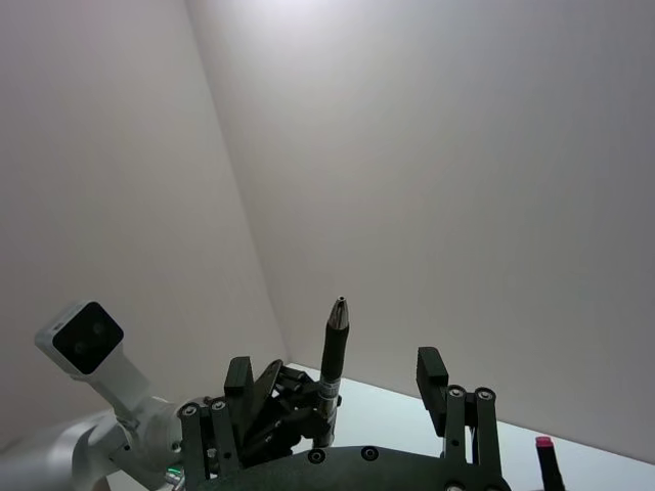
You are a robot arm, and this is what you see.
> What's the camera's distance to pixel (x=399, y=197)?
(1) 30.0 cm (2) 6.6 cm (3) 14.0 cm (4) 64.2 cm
4
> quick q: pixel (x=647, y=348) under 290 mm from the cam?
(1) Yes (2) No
2
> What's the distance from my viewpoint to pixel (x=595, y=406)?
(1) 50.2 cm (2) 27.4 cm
1
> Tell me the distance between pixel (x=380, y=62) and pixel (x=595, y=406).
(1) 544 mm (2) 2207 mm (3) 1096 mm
1
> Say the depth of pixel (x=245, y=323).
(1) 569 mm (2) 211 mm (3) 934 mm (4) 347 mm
3
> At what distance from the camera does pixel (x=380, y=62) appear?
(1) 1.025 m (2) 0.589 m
2
